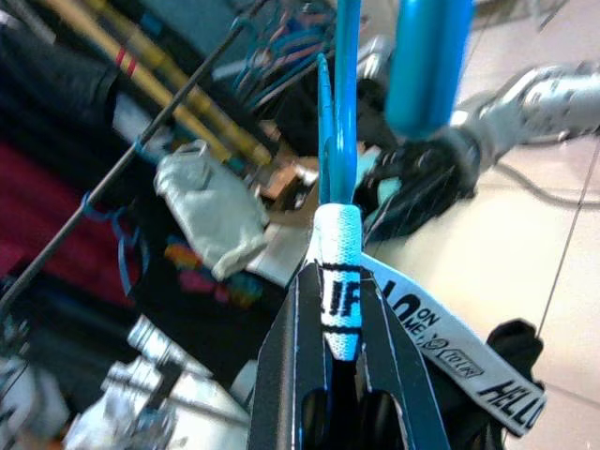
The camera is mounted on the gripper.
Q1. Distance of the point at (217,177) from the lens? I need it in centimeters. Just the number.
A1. 79.4

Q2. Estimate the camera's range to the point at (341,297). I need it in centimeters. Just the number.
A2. 7.6

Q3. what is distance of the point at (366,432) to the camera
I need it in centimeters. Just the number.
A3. 6.8

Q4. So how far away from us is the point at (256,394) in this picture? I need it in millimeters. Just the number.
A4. 69

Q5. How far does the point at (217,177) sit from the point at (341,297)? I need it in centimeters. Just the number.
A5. 75.1

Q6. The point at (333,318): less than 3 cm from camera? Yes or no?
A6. No.

